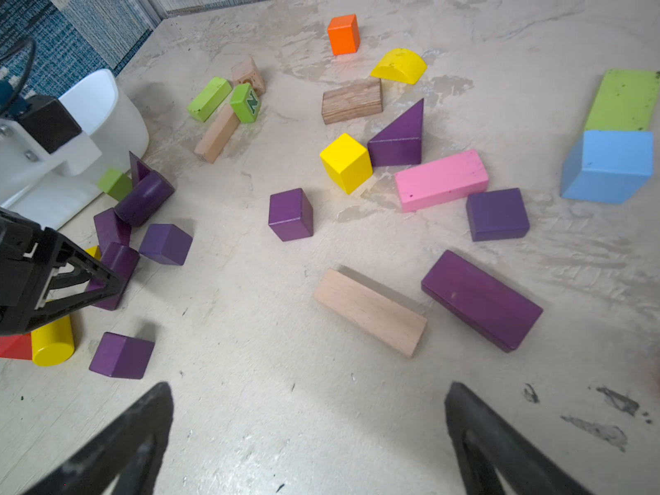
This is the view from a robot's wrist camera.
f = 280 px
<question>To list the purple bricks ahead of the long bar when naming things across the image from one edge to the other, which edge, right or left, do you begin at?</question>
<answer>left</answer>
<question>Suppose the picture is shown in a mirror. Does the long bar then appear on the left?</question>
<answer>yes</answer>
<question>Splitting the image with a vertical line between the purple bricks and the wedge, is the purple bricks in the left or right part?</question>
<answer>left</answer>
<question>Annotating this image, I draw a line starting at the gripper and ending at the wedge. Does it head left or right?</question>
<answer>right</answer>
